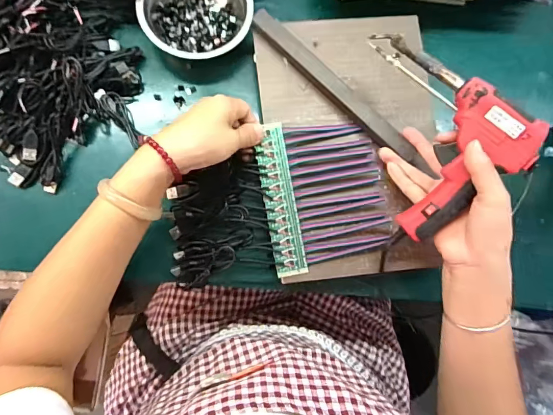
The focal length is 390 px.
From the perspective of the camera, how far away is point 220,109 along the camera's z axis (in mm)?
377

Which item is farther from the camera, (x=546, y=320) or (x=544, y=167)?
(x=546, y=320)

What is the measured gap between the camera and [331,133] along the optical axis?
1.451 ft

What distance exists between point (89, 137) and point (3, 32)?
0.127m

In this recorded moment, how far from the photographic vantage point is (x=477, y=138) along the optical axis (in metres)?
0.359

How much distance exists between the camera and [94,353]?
1.041 m

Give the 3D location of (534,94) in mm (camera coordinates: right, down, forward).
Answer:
(331, -145, 502)

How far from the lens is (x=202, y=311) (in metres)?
0.514

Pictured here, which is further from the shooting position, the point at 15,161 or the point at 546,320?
the point at 546,320

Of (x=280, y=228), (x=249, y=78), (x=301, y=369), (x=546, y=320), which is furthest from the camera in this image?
(x=546, y=320)

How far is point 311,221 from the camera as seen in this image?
43.5 centimetres

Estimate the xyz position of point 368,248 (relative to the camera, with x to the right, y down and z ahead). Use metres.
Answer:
(0.100, 0.045, 0.424)

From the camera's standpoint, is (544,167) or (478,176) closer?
(478,176)

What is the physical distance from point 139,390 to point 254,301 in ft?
0.586

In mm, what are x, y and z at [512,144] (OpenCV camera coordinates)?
(210, -56, 348)

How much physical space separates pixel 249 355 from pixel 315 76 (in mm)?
306

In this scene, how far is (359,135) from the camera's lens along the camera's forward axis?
443mm

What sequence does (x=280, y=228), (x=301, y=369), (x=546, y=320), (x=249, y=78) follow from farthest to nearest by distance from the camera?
1. (x=546, y=320)
2. (x=249, y=78)
3. (x=280, y=228)
4. (x=301, y=369)

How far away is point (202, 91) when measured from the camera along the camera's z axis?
474 millimetres

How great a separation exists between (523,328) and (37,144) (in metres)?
0.874

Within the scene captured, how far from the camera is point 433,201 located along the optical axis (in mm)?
376

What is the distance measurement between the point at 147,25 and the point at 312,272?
1.087ft

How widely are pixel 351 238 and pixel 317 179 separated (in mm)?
77
